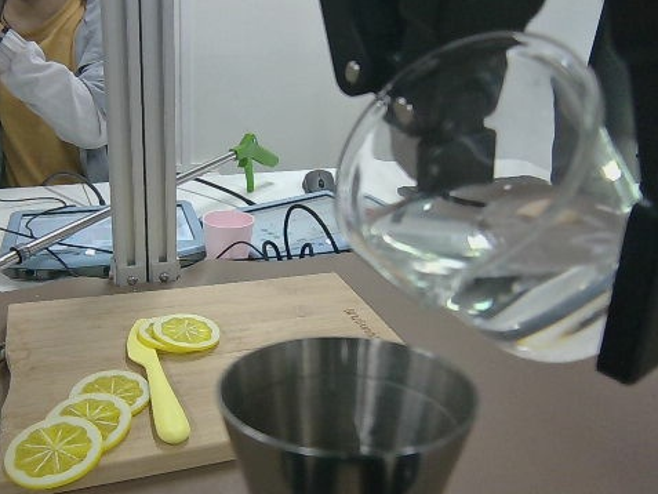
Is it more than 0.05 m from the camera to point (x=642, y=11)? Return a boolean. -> true
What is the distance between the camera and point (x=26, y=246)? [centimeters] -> Somewhere near 83.9 cm.
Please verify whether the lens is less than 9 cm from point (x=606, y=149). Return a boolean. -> false
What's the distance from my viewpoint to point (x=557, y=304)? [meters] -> The depth is 0.149 m.
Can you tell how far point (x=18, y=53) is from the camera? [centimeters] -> Approximately 103.6 cm.
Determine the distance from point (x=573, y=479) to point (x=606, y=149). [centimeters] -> The distance is about 38.1 cm.
